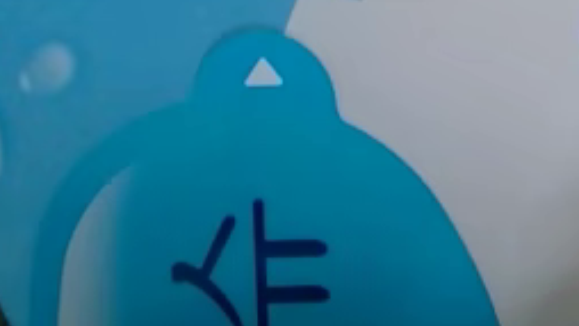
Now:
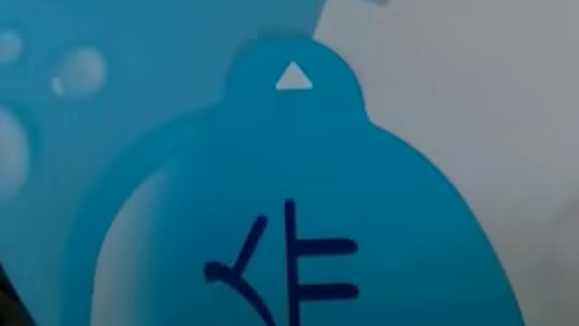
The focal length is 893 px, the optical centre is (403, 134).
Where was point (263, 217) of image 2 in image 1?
moved
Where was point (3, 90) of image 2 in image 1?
moved
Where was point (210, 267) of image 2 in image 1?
moved
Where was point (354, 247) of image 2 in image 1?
moved
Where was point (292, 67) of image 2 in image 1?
moved
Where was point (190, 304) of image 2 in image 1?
moved
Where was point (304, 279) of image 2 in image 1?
moved
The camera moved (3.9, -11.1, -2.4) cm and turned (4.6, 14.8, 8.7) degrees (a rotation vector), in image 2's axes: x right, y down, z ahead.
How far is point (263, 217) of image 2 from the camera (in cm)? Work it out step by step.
Match in image 1: it moved, so can't triangulate
Depth by eye ≈ 8.3 cm
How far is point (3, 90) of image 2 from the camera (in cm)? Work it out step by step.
Match in image 1: it moved, so can't triangulate
Depth by eye ≈ 8.2 cm
